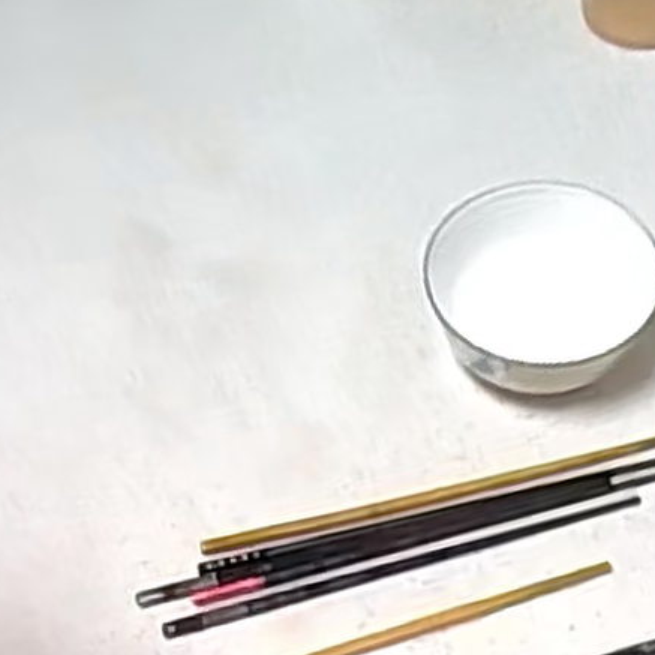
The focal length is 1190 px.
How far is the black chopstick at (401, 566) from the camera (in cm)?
56.3
